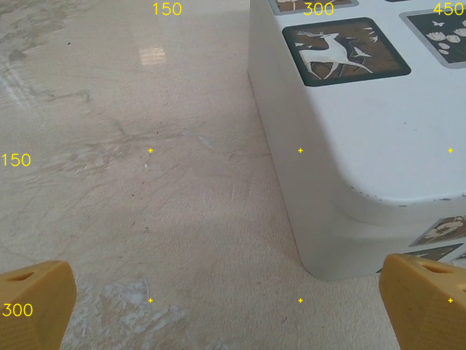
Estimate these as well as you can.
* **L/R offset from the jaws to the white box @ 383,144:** right 4.8 centimetres
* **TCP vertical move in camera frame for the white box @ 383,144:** up
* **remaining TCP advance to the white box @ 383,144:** 1.5 centimetres
